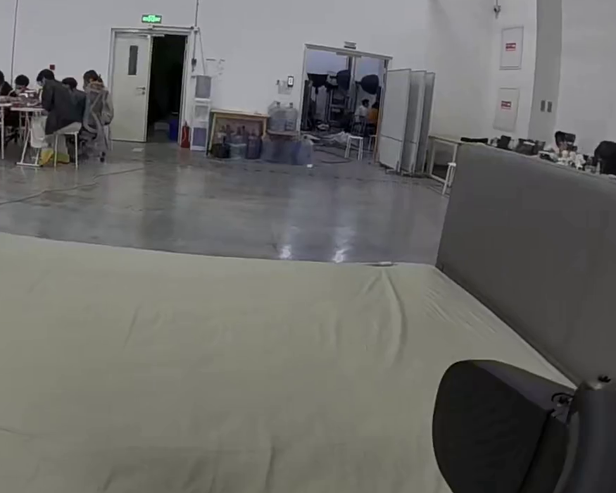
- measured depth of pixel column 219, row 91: 6.38m
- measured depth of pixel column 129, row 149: 5.82m
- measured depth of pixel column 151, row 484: 0.54m
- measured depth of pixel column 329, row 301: 1.24m
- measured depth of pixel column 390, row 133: 6.96m
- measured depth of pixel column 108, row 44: 5.57m
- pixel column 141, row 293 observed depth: 1.07m
